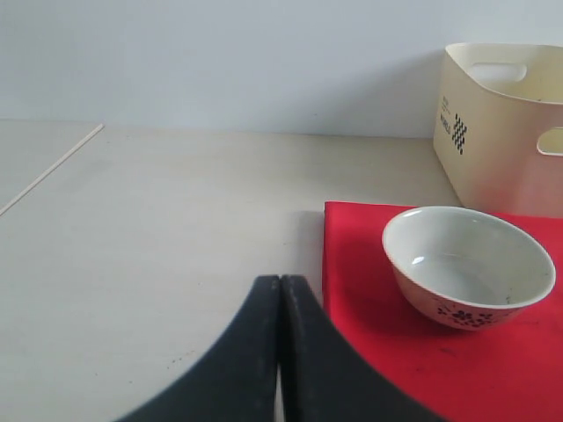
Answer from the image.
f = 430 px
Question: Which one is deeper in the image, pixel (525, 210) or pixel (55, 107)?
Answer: Pixel (55, 107).

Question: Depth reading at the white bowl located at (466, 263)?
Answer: Approx. 30.3 centimeters.

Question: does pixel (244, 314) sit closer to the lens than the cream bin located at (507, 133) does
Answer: Yes.

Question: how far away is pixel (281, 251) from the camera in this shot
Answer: Approx. 34.0 centimeters.

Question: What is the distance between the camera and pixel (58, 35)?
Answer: Approx. 50.4 centimeters.

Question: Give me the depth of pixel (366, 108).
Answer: Approx. 50.0 centimeters.

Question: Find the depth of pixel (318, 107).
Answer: Approx. 50.8 centimeters.

